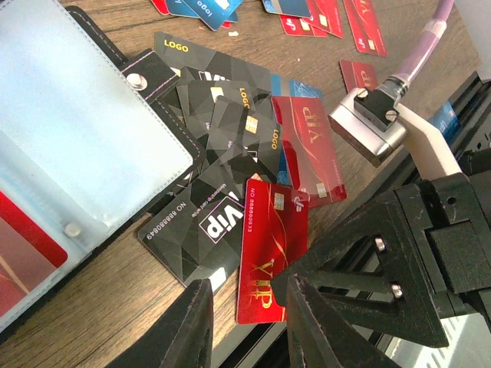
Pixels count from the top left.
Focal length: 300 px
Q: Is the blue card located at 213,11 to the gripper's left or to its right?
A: For the blue card located at 213,11, it's left.
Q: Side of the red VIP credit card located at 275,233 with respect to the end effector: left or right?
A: Right for the red VIP credit card located at 275,233.
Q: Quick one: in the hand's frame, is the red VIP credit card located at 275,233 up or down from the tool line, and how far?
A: The TCP, moving up or down in the tool frame to center on the red VIP credit card located at 275,233, needs to go 1.5 inches down.
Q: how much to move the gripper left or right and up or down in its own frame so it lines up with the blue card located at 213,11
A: To line the gripper up with the blue card located at 213,11 in its own frame, it should move 1.0 inches left and 3.7 inches up.
